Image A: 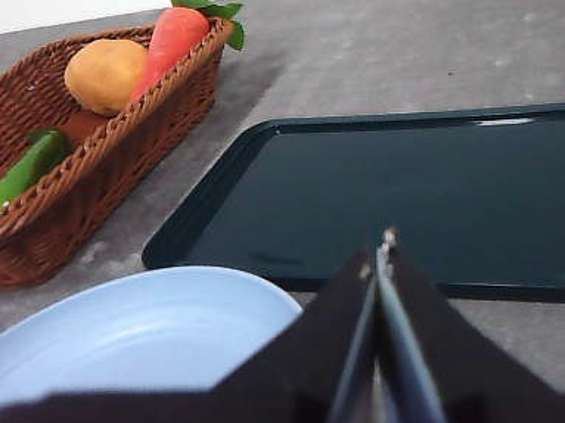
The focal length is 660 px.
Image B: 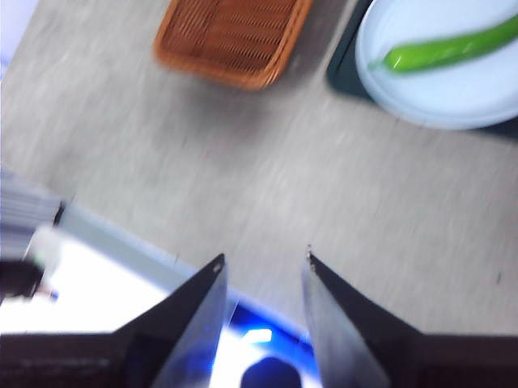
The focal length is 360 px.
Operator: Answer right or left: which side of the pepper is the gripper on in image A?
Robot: right
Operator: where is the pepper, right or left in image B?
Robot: right
